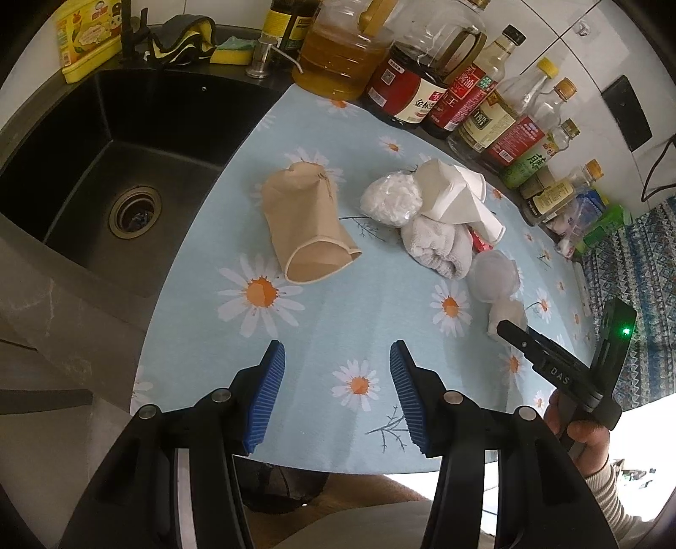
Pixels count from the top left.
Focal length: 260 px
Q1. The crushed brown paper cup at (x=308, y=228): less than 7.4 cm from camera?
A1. no

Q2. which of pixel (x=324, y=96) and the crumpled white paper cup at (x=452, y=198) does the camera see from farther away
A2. pixel (x=324, y=96)

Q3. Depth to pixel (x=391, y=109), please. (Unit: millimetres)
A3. 303 mm

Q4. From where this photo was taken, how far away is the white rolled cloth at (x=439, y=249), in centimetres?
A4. 22.4 cm

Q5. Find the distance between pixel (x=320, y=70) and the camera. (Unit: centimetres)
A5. 26.2 cm

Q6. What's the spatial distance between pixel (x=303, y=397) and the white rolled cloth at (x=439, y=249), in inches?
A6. 6.7 in

